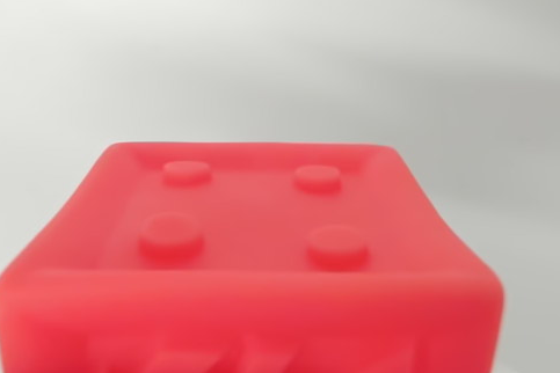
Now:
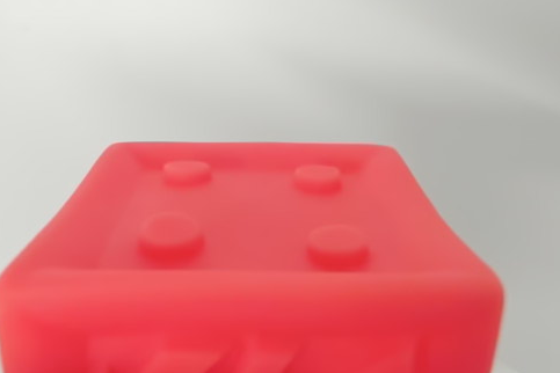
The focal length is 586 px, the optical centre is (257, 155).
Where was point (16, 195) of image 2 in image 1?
hidden
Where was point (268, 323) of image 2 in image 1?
moved
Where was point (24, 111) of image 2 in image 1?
[162, 125]
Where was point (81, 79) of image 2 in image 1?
[212, 88]
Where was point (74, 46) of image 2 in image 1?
[204, 58]
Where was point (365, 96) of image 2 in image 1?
[484, 70]
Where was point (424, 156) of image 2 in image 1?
[547, 121]
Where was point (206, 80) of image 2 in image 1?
[329, 74]
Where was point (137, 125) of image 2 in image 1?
[267, 125]
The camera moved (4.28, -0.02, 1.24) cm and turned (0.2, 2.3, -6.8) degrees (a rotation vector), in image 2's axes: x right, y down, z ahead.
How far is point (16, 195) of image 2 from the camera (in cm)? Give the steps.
Match in image 1: hidden, so can't triangulate
Depth ≈ 23.7 cm
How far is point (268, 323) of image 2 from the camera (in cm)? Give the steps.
Match in image 1: it moved, so can't triangulate
Depth ≈ 6.5 cm
